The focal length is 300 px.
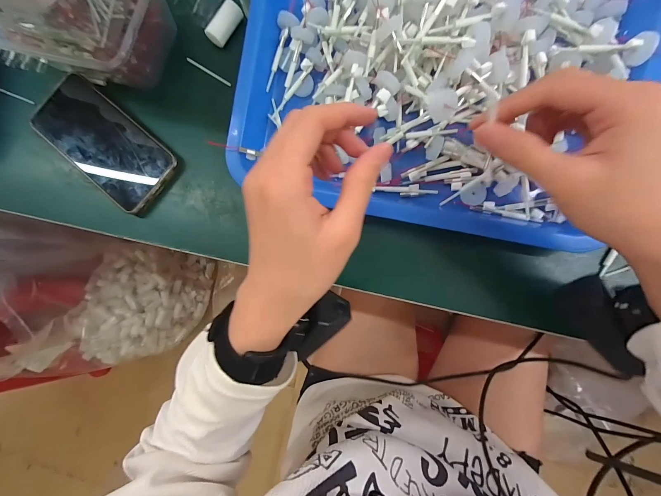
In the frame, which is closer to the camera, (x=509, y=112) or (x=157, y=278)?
(x=509, y=112)

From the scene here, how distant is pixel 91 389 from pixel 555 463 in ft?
4.717

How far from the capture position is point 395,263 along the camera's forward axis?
0.298 meters

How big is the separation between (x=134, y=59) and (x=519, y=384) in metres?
0.619

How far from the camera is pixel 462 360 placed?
47.5 centimetres

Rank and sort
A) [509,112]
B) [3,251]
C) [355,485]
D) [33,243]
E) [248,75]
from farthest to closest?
1. [33,243]
2. [3,251]
3. [248,75]
4. [355,485]
5. [509,112]

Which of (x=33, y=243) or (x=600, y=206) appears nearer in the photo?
(x=600, y=206)

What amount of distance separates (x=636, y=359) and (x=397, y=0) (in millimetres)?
303

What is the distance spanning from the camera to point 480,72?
232 millimetres

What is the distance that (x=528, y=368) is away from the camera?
42.1 centimetres

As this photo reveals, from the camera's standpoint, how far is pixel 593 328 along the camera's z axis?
0.702ft

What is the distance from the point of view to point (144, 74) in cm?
32.6

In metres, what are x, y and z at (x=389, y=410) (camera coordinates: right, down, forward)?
(0.070, 0.191, 0.355)

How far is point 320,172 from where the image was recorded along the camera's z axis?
20.5 cm

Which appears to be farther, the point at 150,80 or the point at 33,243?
the point at 33,243

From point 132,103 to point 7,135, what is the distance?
0.647 ft

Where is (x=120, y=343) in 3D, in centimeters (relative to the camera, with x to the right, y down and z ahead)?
(-56.2, 25.5, 80.9)

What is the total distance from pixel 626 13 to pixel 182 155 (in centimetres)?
41.2

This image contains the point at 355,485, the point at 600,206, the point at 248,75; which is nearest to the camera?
the point at 600,206

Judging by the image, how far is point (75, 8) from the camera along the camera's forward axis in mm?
256

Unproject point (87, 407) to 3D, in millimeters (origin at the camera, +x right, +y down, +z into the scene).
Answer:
(-894, 586, 1114)

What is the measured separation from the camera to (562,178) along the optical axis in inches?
6.42

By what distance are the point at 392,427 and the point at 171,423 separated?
23.1 centimetres
